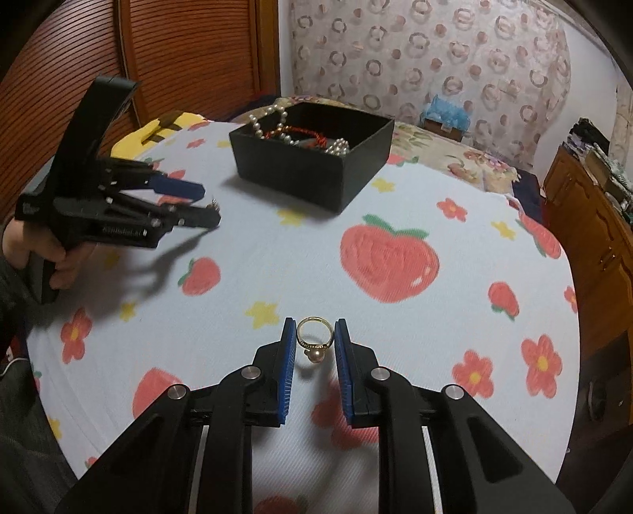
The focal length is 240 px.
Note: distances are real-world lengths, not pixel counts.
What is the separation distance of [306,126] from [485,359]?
0.32 metres

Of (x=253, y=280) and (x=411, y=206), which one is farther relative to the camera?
(x=411, y=206)

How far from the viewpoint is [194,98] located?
78.0cm

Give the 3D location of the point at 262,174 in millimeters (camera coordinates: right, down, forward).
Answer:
(-52, -91, 224)

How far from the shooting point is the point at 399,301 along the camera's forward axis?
157 millimetres

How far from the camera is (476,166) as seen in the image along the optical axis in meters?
0.87

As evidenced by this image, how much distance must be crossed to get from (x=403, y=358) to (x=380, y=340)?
18mm

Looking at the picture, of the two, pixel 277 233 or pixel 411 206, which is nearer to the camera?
pixel 277 233

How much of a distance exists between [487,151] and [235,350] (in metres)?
2.14

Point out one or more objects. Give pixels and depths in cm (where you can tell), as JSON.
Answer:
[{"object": "slatted wooden door", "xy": [178, 59]}, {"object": "white tablecloth", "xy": [396, 198], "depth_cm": 22.4}, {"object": "gold ring", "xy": [313, 336]}]

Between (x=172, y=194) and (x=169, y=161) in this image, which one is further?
(x=169, y=161)

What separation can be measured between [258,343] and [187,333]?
5.1 centimetres

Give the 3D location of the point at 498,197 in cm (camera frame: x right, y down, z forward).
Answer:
(63.5, -24.1, 64.6)

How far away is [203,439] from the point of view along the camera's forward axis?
96 mm

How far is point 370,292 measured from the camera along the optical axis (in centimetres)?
16.2

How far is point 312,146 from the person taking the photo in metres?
0.23

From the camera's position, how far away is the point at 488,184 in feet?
2.59

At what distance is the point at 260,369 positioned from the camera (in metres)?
0.08
